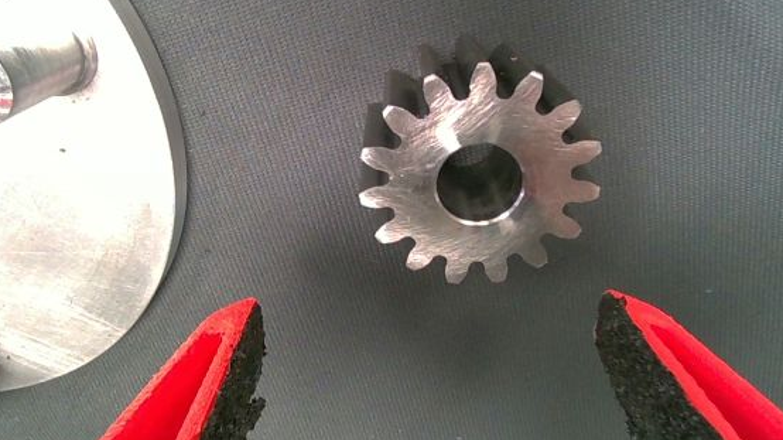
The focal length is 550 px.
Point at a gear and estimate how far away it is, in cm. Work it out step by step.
Pixel: (478, 211)
Opposite edges: (440, 255), (528, 72)
Apparent span = sqrt((528 - 440)^2 + (255 - 72)^2) = 203 px
Real span: about 3.6 cm
Distance = focal length * real span / apparent span = 550 * 3.6 / 203 = 9.8 cm
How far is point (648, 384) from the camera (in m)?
0.080
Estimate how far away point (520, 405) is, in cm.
15.1
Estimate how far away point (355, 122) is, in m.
0.117
